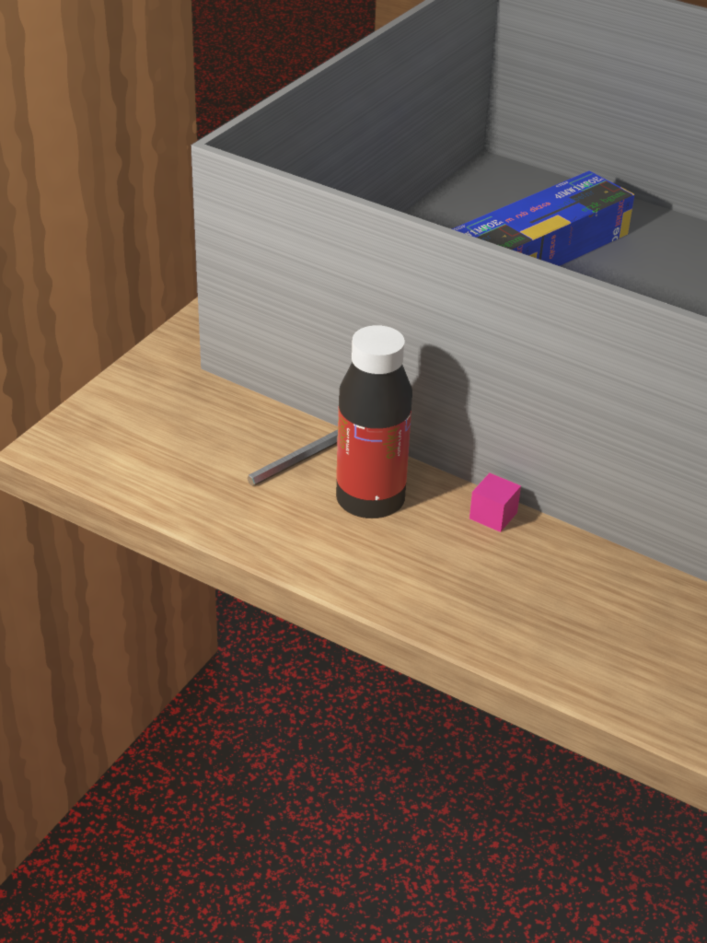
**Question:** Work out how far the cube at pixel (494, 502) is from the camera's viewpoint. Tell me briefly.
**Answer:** Approximately 88.6 cm.

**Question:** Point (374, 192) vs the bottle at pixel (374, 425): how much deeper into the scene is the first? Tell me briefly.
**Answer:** Estimated 27.2 cm.

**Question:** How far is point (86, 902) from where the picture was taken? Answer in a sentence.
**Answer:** It's about 176.3 cm away.

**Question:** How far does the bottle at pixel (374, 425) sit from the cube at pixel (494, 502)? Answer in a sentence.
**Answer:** My estimate is 9.1 cm.

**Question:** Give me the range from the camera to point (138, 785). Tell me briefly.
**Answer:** Maybe 190.0 cm.

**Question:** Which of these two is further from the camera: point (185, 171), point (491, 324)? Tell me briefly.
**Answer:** Point (185, 171), by depth.

